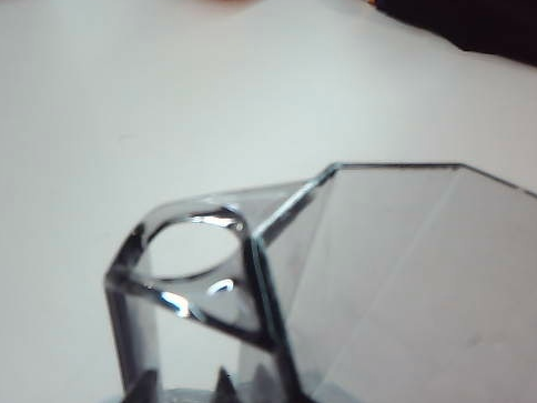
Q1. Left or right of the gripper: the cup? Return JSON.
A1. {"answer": "right"}

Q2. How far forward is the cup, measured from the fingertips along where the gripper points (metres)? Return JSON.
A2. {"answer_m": 0.107}

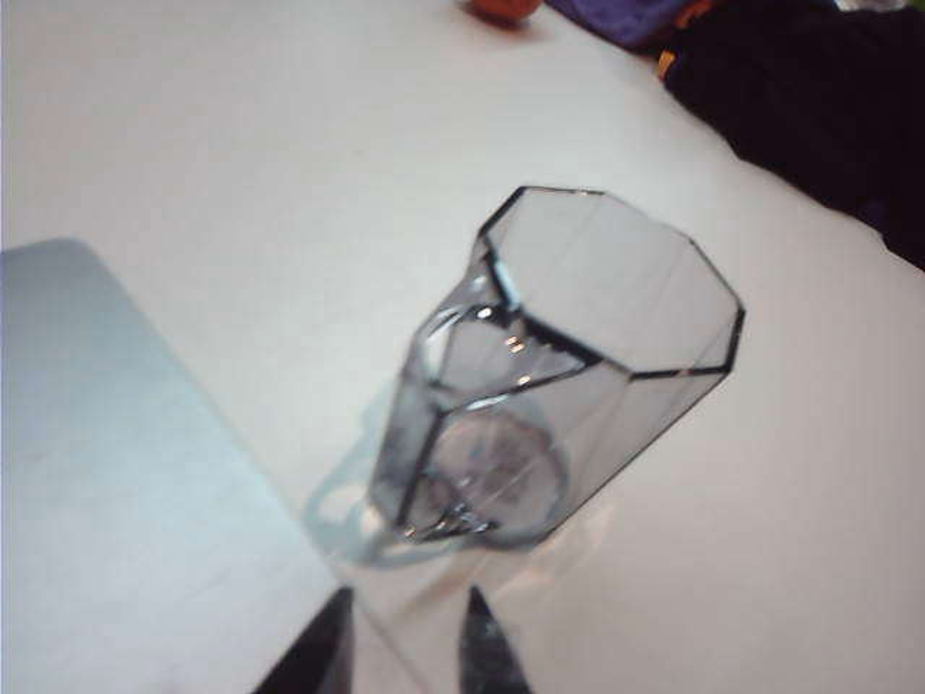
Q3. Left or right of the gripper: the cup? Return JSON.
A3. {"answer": "right"}

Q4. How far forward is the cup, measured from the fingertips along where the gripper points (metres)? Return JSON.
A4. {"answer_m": 0.073}

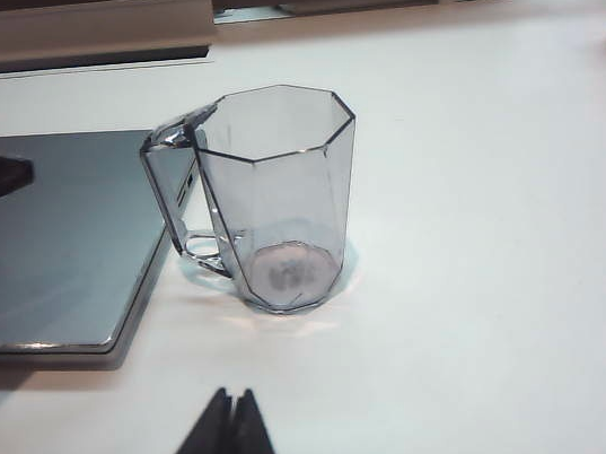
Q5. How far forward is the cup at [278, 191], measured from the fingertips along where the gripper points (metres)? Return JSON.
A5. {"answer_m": 0.137}

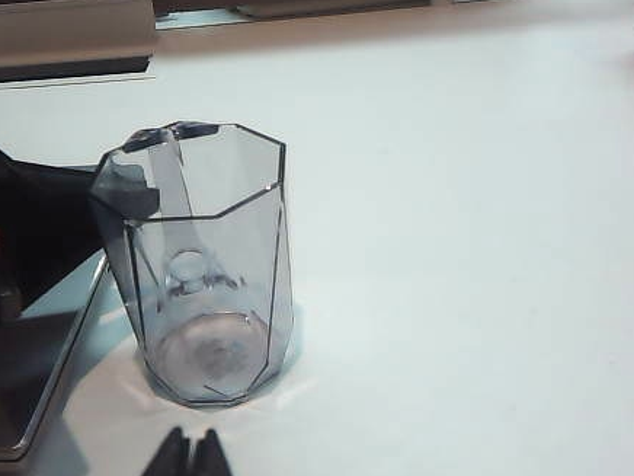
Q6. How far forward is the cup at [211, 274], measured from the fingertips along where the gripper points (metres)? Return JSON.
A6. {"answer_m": 0.130}

